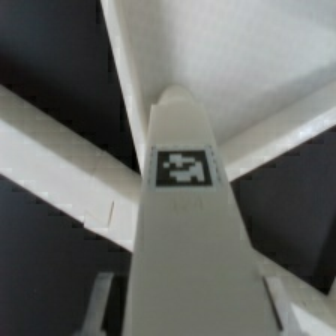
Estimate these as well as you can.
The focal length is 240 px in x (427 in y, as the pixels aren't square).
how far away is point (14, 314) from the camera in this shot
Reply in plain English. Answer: About 8.2 inches.
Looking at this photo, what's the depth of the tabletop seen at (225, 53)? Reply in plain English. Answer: The tabletop seen at (225, 53) sits about 6.5 inches away.
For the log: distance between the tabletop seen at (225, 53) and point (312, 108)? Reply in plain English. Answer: Roughly 2.5 inches in a straight line.
